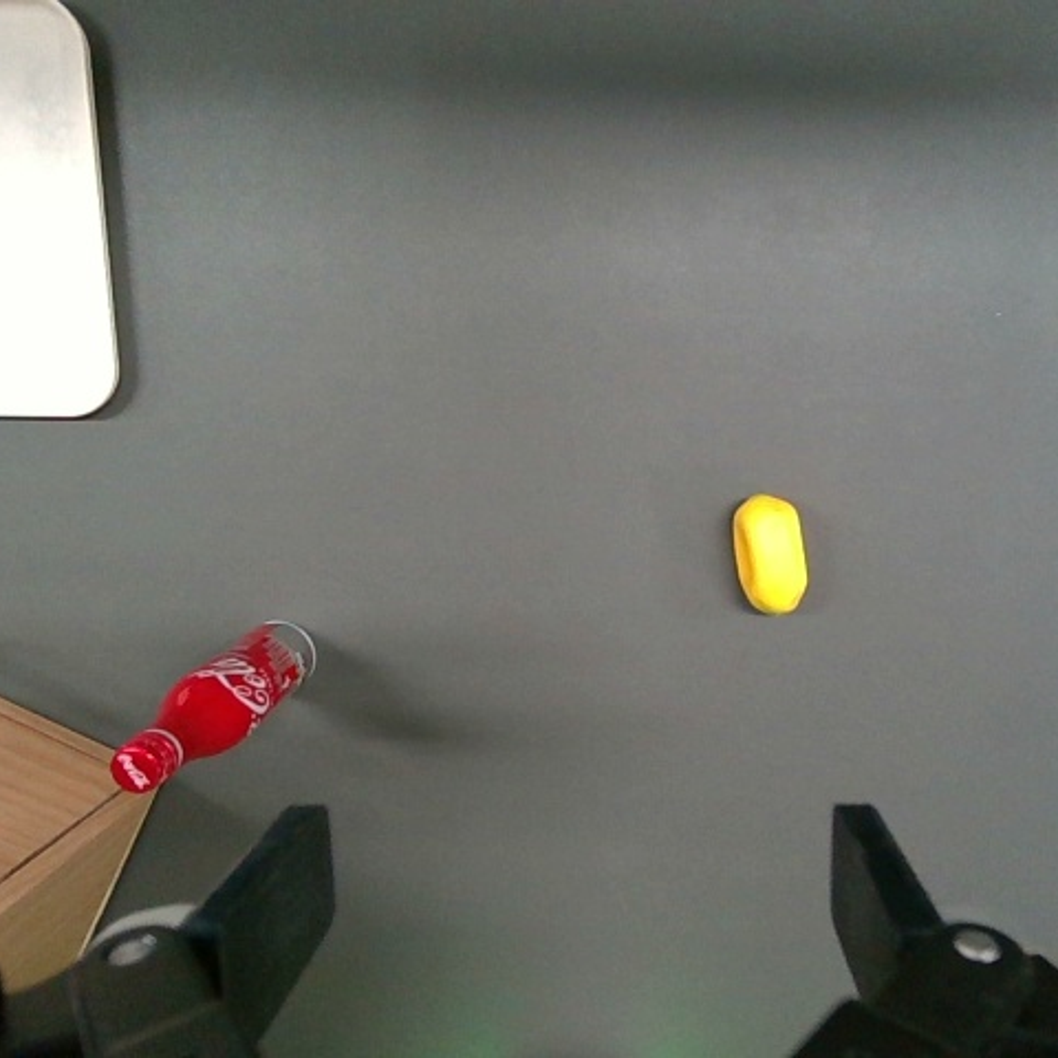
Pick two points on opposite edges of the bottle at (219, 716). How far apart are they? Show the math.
Real size: about 5.0 cm
Edges: (182, 679), (241, 738)
Size in the image = sqrt((241 - 182)^2 + (738 - 679)^2) = 83 px
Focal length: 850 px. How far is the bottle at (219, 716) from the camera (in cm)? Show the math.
Distance = focal length * real size / size in the image = 850 * 5.0 / 83 = 51.2 cm
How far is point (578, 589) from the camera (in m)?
0.610
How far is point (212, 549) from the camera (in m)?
0.602
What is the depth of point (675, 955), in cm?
66.2
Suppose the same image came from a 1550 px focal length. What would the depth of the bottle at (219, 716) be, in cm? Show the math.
Distance = focal length * real size / size in the image = 1550 * 5.0 / 83 = 93.4 cm
